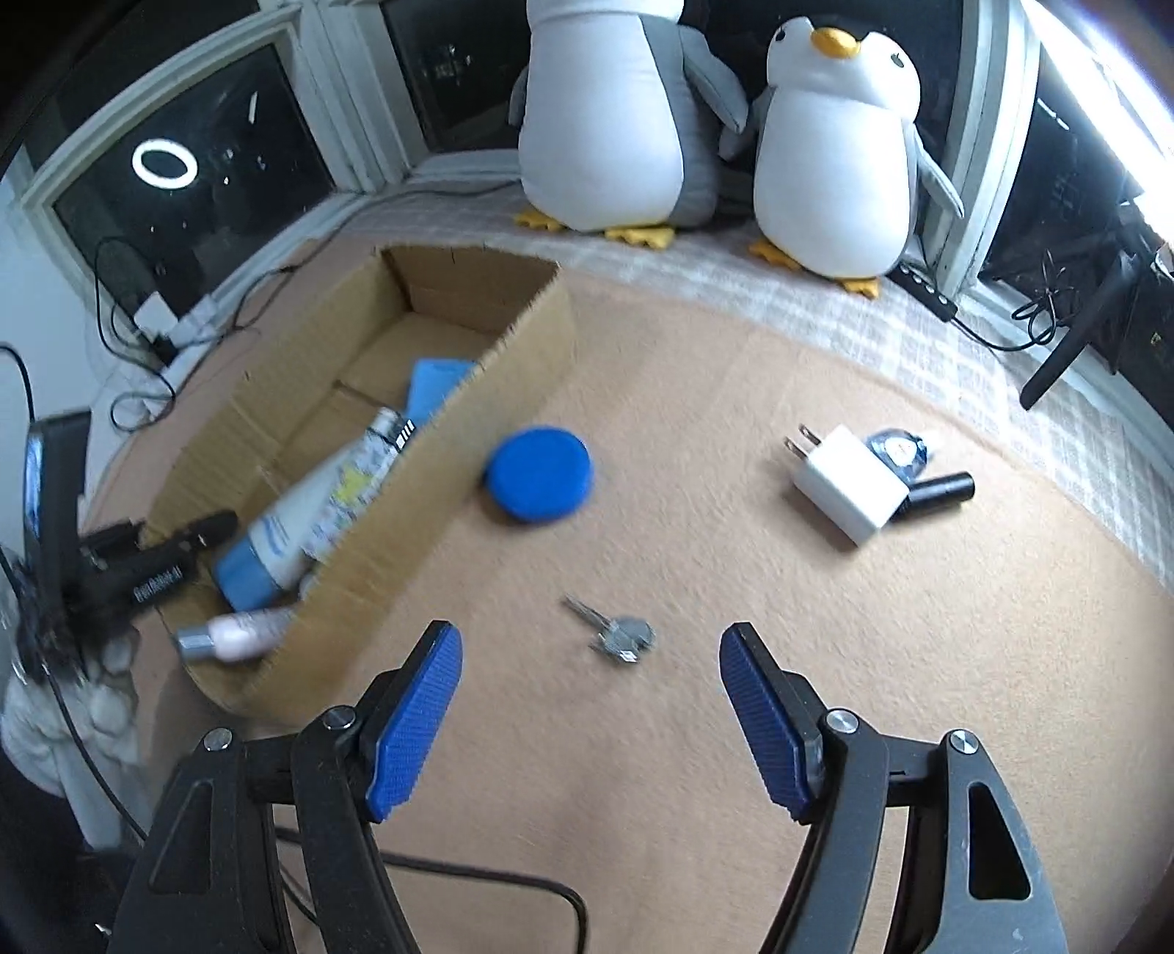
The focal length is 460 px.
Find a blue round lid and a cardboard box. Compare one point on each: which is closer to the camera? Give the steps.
Blue round lid: pixel (540, 475), depth ~ 21.3 cm
Cardboard box: pixel (499, 310), depth ~ 25.8 cm
Depths: 21.3 < 25.8
Answer: blue round lid
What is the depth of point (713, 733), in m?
0.162
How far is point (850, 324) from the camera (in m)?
0.255
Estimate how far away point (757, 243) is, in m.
0.294
